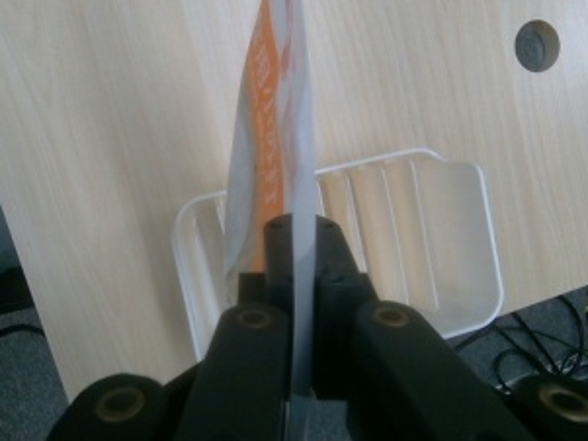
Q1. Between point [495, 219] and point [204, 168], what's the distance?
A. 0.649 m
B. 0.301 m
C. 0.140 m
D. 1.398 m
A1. B

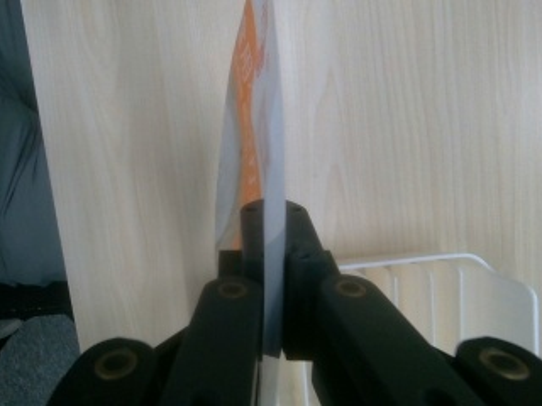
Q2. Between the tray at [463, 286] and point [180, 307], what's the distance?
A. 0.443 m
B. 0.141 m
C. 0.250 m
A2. C

